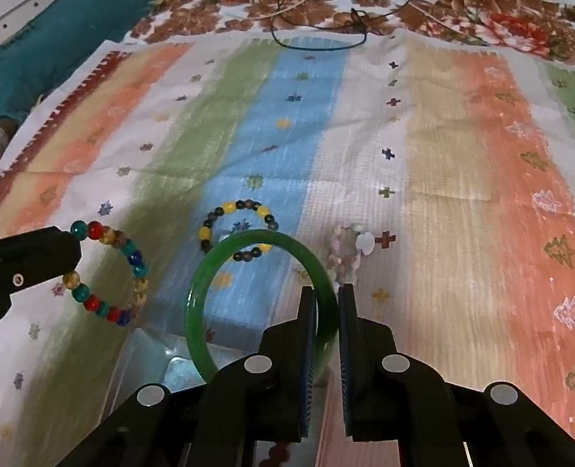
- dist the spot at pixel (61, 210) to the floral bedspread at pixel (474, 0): 913mm
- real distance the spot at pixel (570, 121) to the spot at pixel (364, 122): 345mm
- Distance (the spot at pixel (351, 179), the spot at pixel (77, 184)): 377mm
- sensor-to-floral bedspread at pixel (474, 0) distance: 583mm
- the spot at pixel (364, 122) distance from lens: 410mm
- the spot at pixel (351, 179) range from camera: 358mm
